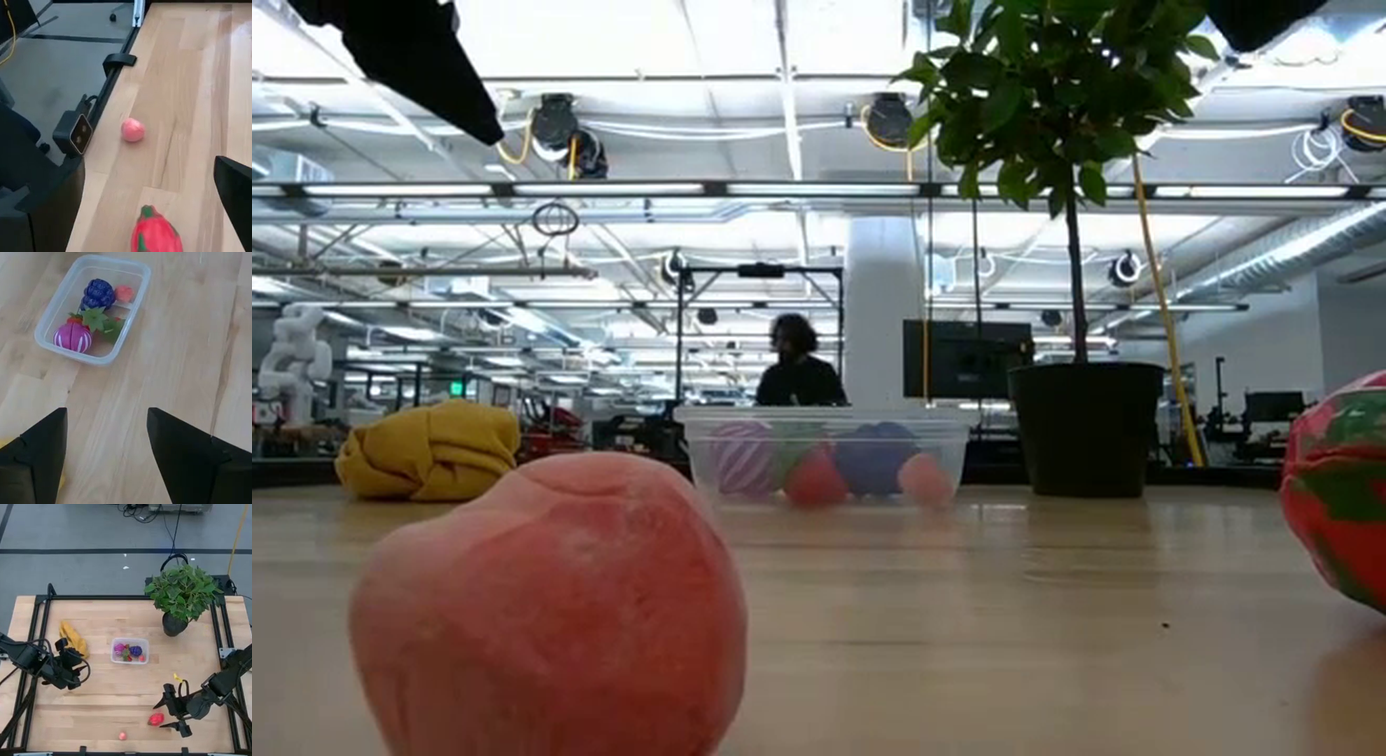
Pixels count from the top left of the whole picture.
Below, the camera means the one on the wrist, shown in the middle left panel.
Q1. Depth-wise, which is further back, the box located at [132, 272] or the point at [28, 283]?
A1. point at [28, 283]

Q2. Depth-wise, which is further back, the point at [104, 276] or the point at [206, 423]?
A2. point at [104, 276]

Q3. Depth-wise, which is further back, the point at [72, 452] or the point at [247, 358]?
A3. point at [247, 358]

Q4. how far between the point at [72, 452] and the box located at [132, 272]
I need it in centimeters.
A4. 27

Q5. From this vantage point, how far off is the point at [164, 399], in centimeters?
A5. 31

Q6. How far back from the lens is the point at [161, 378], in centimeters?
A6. 32

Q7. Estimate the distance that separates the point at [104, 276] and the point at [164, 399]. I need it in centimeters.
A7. 21

